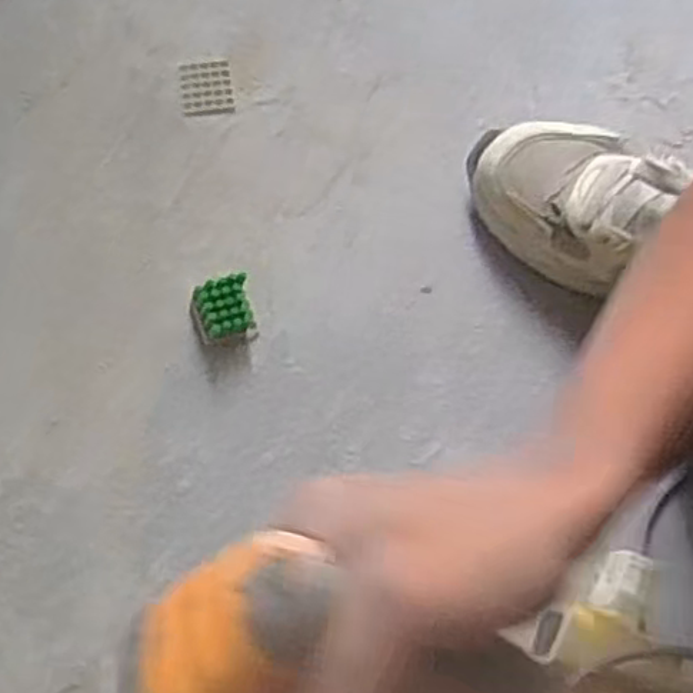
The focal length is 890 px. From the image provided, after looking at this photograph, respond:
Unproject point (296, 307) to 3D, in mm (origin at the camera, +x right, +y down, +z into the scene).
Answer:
(-38, -28, 640)

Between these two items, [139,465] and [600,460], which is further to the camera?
[139,465]

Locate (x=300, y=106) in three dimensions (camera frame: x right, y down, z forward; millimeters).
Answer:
(-36, -185, 675)

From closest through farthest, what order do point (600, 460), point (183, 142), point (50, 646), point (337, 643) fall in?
point (337, 643)
point (600, 460)
point (50, 646)
point (183, 142)

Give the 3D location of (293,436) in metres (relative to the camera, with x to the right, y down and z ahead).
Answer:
(-0.039, 0.062, 0.619)

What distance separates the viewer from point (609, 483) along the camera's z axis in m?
0.386

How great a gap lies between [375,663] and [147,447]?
13.71 inches

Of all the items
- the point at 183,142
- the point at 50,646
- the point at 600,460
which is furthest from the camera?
the point at 183,142

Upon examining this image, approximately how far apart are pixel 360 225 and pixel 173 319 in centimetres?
15.5

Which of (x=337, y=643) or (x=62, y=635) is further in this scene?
(x=62, y=635)

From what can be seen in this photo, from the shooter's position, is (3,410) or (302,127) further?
(302,127)

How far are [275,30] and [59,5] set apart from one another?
169mm

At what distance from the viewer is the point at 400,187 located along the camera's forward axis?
668mm

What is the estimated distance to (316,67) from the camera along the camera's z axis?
685mm

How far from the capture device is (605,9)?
28.49 inches

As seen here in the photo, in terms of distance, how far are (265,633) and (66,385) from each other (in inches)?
14.59

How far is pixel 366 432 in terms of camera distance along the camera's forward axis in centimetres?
62.2

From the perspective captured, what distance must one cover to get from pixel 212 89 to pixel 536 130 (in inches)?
9.45

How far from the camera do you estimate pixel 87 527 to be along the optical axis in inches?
23.04

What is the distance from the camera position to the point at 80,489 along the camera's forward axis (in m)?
0.592

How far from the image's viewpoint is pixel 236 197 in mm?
648

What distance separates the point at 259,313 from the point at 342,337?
6.2 cm

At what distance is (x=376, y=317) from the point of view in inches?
25.43
